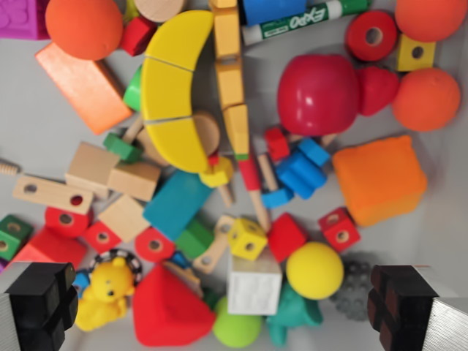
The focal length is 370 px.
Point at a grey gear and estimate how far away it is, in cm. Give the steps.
Location: (355, 281)
Edges: (347, 318), (355, 260)
Apparent size = √((355 − 347)² + (318 − 260)²) = 59 px
True size ≈ 6.6 cm
Distance from the camera = focal length × true size / apparent size = 370 × 6.6 / 59 = 41.4 cm
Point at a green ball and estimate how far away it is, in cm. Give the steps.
Location: (237, 329)
Edges: (216, 315), (256, 338)
Apparent size = √((256 − 216)² + (338 − 315)²) = 46 px
True size ≈ 5.4 cm
Distance from the camera = focal length × true size / apparent size = 370 × 5.4 / 46 = 43.4 cm
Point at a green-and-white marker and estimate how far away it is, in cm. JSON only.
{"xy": [303, 18], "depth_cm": 34.6}
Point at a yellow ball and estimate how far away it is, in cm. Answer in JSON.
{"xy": [314, 270], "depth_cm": 39.5}
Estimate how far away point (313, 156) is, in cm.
37.9
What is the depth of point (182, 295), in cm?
41.0
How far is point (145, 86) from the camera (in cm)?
30.1
